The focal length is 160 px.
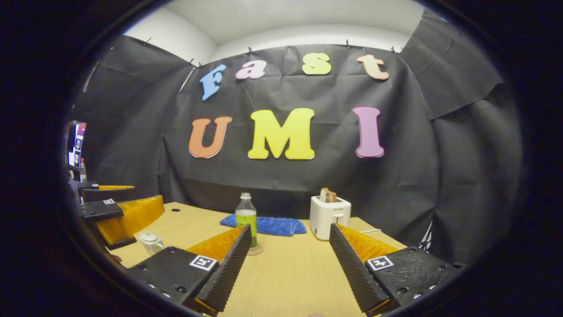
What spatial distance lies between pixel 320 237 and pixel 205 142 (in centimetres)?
90.6

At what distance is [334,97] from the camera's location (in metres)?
0.816

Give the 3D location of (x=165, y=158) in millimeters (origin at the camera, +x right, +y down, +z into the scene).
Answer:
(-953, -5, 989)

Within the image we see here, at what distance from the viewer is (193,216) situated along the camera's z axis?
26.11 inches

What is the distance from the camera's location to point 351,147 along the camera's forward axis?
69.1cm

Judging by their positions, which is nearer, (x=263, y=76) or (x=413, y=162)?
(x=413, y=162)

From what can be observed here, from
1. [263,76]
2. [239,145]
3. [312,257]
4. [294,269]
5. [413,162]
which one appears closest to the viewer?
[294,269]

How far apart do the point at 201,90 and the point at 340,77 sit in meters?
1.139

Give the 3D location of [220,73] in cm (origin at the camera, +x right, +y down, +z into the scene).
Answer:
(-57.0, -86.9, 110.9)

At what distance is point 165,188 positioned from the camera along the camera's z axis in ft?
3.055

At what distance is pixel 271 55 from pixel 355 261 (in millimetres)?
1483

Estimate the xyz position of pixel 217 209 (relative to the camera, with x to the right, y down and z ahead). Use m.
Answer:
(-0.390, 0.344, 0.823)

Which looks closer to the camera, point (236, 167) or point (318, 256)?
point (318, 256)

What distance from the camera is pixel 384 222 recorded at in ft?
1.953

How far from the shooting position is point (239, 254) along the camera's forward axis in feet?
0.316

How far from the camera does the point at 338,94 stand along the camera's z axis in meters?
0.815

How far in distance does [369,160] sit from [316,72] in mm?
770

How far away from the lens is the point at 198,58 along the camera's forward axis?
127.5 cm

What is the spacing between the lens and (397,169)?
609 mm

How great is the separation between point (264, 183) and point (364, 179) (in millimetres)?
500

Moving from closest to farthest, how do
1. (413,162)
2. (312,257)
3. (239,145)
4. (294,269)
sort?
(294,269) → (312,257) → (413,162) → (239,145)

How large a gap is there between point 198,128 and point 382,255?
117.2cm

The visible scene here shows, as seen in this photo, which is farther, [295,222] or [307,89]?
[307,89]
